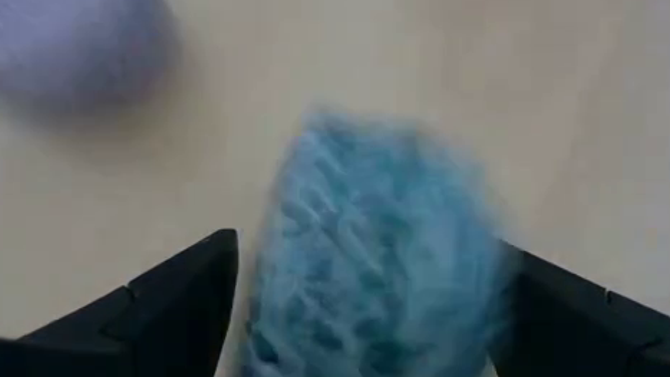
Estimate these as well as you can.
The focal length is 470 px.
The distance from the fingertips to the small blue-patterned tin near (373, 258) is 1.0 in.
